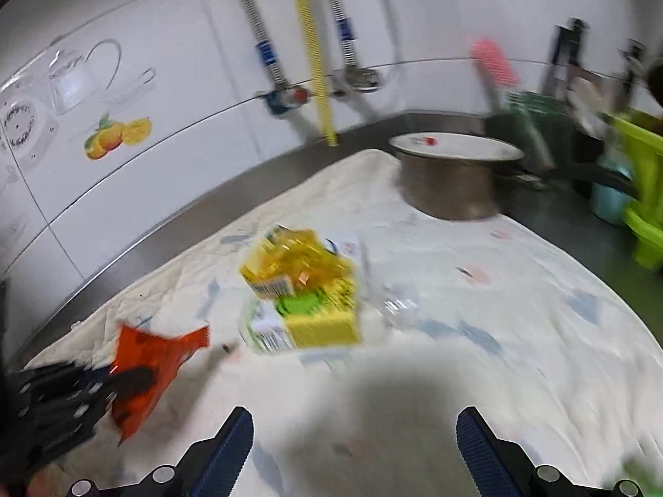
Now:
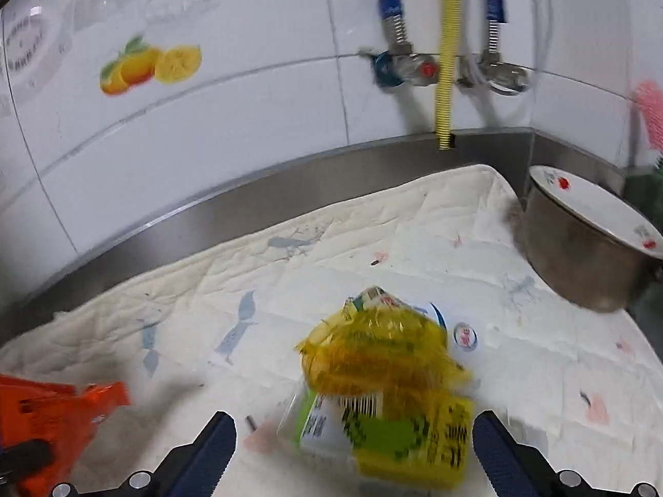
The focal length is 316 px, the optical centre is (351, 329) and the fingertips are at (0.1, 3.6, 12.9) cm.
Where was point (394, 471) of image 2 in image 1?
[310, 325]
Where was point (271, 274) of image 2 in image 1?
[227, 264]
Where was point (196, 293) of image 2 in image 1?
[176, 288]
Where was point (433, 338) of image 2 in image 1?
[321, 245]
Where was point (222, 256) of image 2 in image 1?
[189, 258]
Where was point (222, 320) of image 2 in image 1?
[198, 301]
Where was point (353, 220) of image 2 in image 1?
[277, 213]
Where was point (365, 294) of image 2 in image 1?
[273, 231]
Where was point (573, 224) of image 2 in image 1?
[429, 164]
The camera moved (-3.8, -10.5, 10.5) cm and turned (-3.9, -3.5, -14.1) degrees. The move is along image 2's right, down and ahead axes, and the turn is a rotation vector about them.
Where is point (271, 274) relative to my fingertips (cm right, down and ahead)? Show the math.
In image 1: (227, 264)
Lens distortion: too large to triangulate
Estimated depth ~ 33.3 cm
Right of the camera ~ -8.7 cm
Down from the camera ~ -5.9 cm
Offset = (right, down, depth) - fingertips = (-8.7, -5.9, 33.3) - (0.1, 3.6, 12.9) = (-8.8, -9.5, 20.4) cm
Would the fingertips close on that exact spot? no
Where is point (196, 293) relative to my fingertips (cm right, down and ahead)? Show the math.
In image 1: (176, 288)
Lens distortion: too large to triangulate
Estimated depth ~ 31.3 cm
Right of the camera ~ -16.8 cm
Down from the camera ~ -3.9 cm
Offset = (right, down, depth) - fingertips = (-16.8, -3.9, 31.3) - (0.1, 3.6, 12.9) = (-16.9, -7.5, 18.4) cm
Would the fingertips close on that exact spot? no
